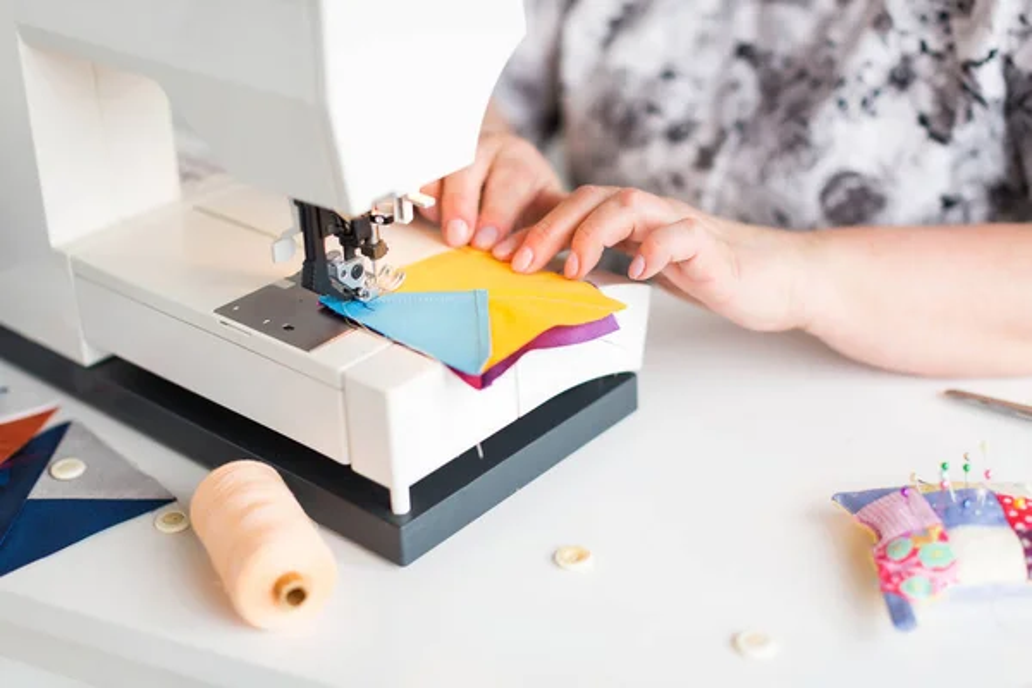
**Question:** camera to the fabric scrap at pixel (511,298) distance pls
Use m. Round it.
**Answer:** 0.97 m

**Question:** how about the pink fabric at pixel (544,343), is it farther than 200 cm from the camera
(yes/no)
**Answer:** no

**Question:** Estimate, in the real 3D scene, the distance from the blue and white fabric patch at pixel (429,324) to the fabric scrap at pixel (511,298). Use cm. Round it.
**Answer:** 5 cm

